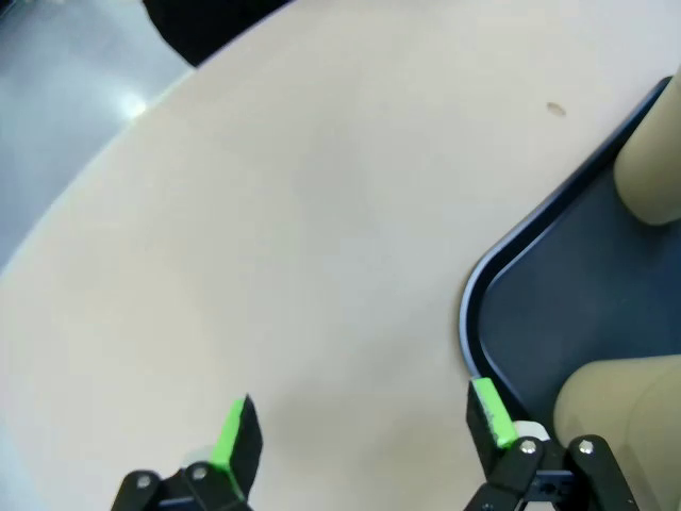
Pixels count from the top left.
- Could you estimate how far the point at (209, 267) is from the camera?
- That's 269 millimeters.
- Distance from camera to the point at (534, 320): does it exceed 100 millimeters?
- Yes
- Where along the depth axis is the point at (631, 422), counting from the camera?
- Estimated at 119 millimeters.
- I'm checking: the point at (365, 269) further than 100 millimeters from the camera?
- Yes
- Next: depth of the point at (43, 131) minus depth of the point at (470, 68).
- The point at (43, 131) is 1249 millimeters farther back.
